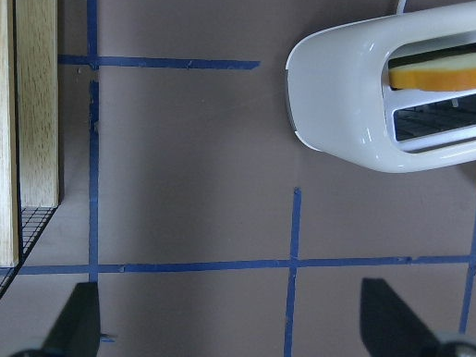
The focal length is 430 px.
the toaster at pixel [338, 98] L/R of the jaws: right
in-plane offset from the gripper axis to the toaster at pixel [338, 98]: 0.110 m right, 0.066 m up
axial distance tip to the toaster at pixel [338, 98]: 0.214 m
